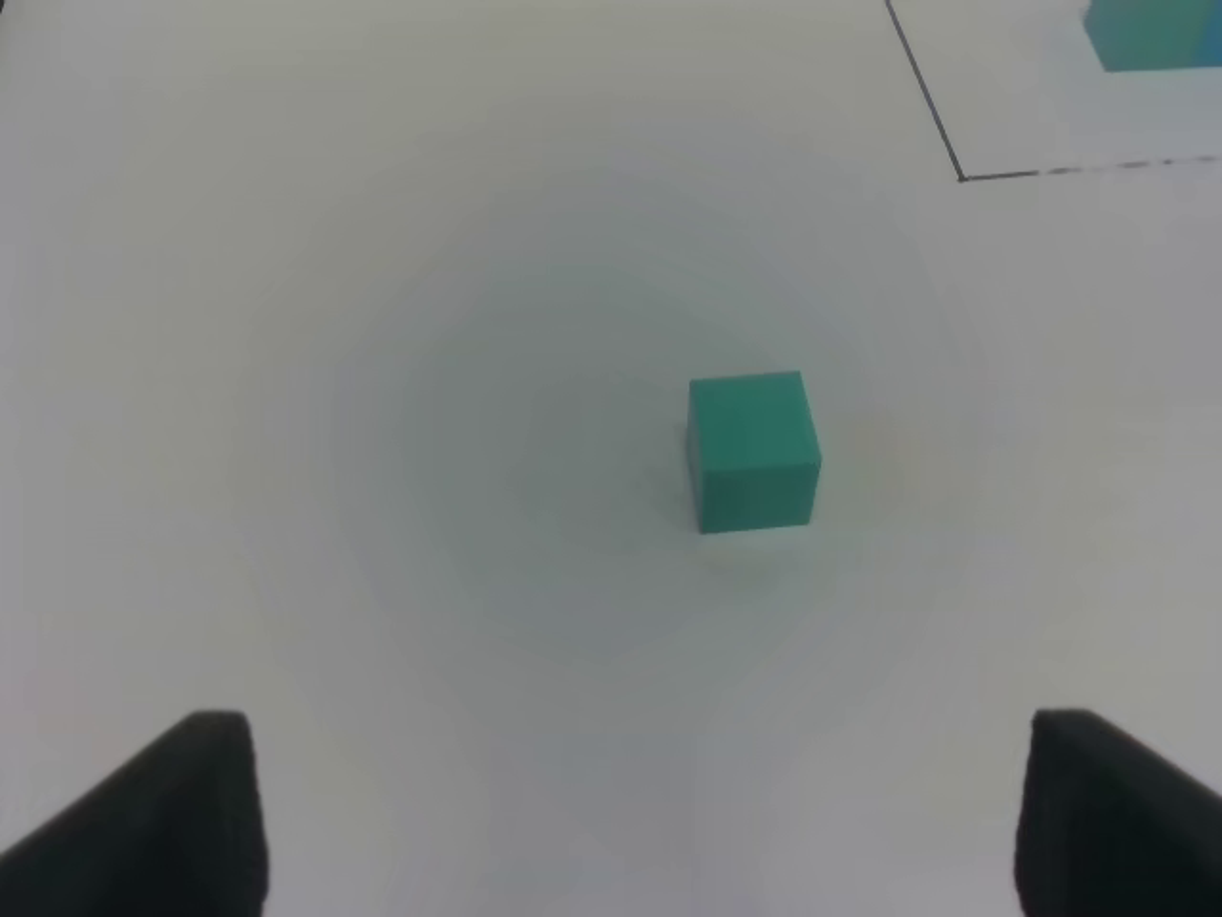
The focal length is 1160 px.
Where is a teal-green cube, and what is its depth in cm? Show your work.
Position in the image: (753, 444)
Opposite edges: (747, 377), (760, 527)
Size in pixels = √((760 - 747)² + (527 - 377)²) = 151 px
Real size ≈ 5.5 cm
Depth = focal length · real size / size in pixels = 1160 · 5.5 / 151 = 42.3 cm
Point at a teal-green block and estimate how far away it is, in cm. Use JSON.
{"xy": [1135, 33], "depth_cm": 56.4}
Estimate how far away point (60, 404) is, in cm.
46.6
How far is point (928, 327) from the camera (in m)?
0.48
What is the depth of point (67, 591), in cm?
41.6
